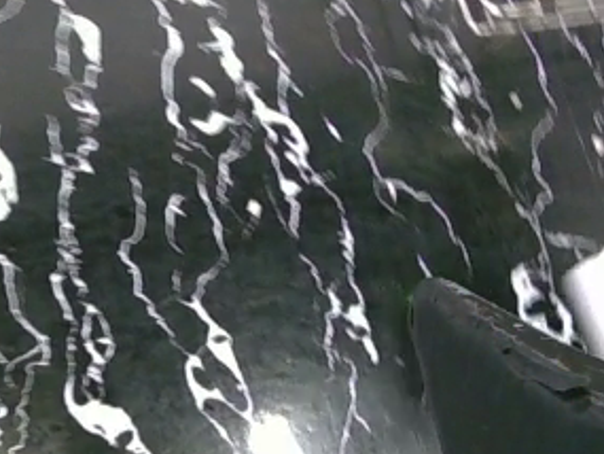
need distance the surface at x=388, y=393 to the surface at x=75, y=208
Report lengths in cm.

about 17.0 cm

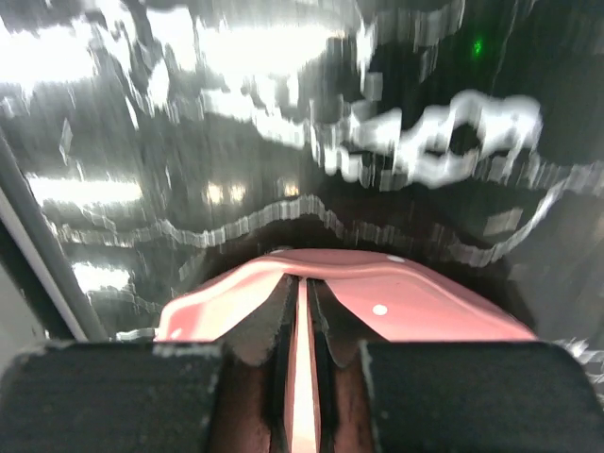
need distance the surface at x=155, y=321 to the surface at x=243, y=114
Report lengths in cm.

about 13.4 cm

